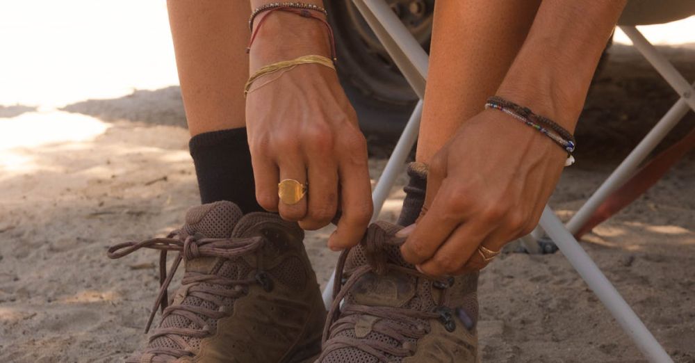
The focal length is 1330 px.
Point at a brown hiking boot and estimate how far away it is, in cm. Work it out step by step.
Position in the image: (397, 309)
Edge pixels: (334, 291), (476, 334)
Size in the image = √((476 - 334)² + (334 - 291)²) = 148 px
Physical size ≈ 10.0 cm
Distance = focal length × physical size / size in the image = 1330 × 10.0 / 148 = 89.9 cm
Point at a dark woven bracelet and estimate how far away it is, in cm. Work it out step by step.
Position in the image: (532, 117)
Edge pixels: (491, 97), (575, 142)
Size in the image = √((575 - 491)² + (142 - 97)²) = 95 px
Physical size ≈ 5.5 cm
Distance = focal length × physical size / size in the image = 1330 × 5.5 / 95 = 77.0 cm
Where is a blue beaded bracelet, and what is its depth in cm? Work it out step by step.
Position in the image: (538, 128)
Edge pixels: (488, 99), (573, 151)
Size in the image = √((573 - 488)² + (151 - 99)²) = 100 px
Physical size ≈ 5.8 cm
Distance = focal length × physical size / size in the image = 1330 × 5.8 / 100 = 77.1 cm
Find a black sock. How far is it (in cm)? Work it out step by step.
Position in the image: (224, 167)
Edge pixels: (208, 132), (244, 213)
Size in the image = √((244 - 208)² + (213 - 132)²) = 89 px
Physical size ≈ 6.5 cm
Distance = focal length × physical size / size in the image = 1330 × 6.5 / 89 = 97.1 cm
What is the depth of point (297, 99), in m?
0.805
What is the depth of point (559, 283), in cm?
127.3
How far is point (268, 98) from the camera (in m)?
0.813
